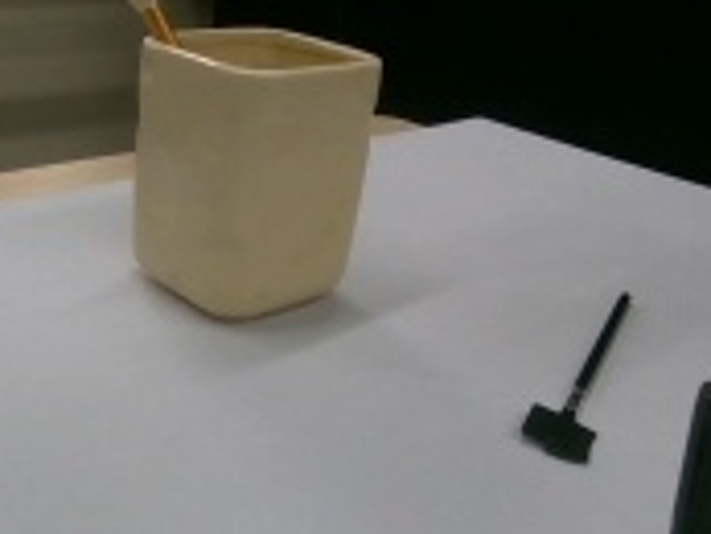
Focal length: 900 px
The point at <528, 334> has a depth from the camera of 43.0 centimetres.
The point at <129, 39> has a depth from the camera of 182.4 centimetres.
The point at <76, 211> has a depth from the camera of 48.9 centimetres.
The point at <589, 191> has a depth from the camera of 65.4 centimetres.
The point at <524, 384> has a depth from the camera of 38.7 centimetres.
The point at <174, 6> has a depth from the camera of 188.8 centimetres.
